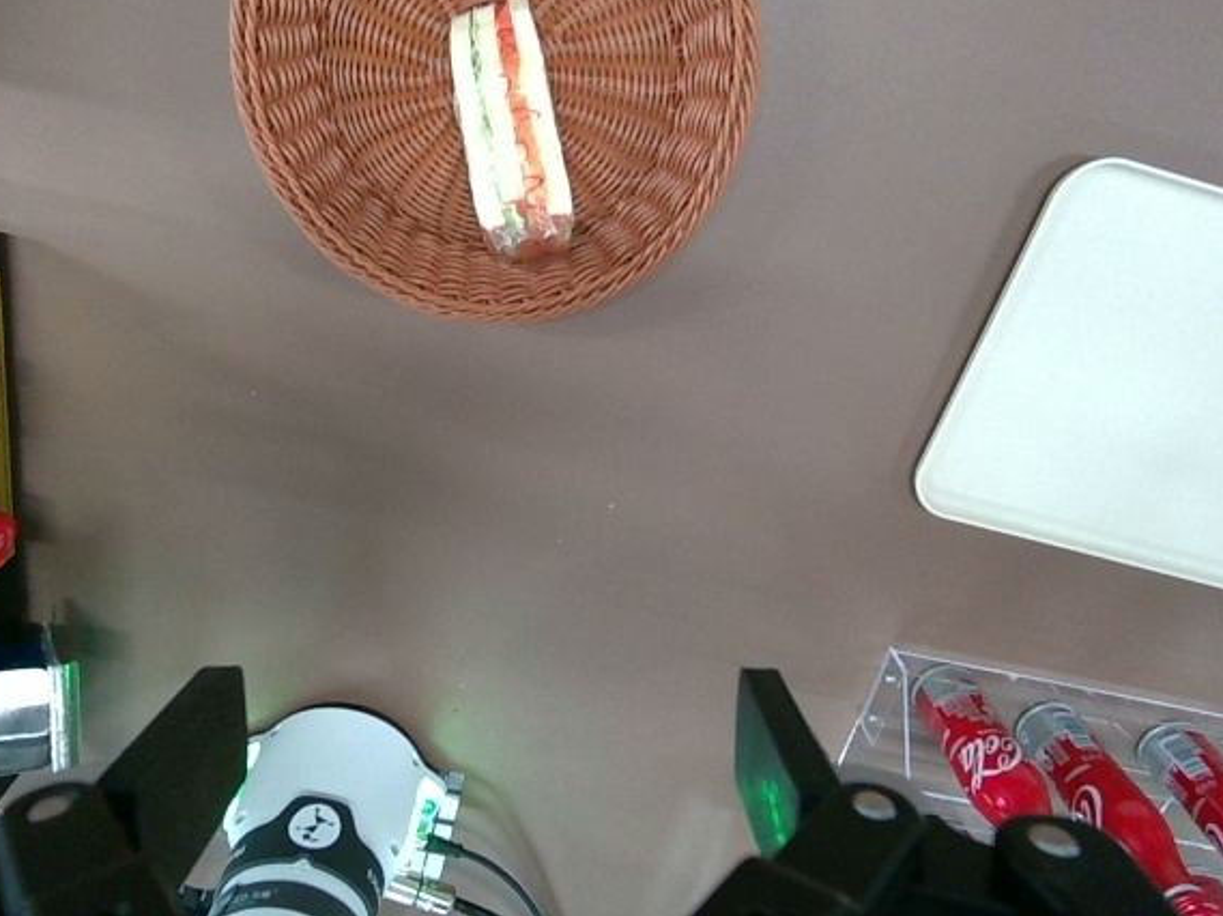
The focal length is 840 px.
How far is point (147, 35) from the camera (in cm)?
50.9
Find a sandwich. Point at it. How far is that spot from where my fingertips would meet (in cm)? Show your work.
Where the fingertips would meet: pixel (498, 680), depth: about 16.3 cm
Sandwich: pixel (508, 125), depth: about 43.9 cm
Ahead = object depth - fingertip depth = 43.9 - 16.3 = 27.6 cm
Right of the fingertips: about -1.5 cm
Down from the fingertips: about -20.4 cm
Straight-line distance = sqrt(ahead^2 + right^2 + down^2) = sqrt(27.6^2 + (-1.5)^2 + (-20.4)^2) = 34.4 cm
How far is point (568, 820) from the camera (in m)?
0.761
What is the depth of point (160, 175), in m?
0.542
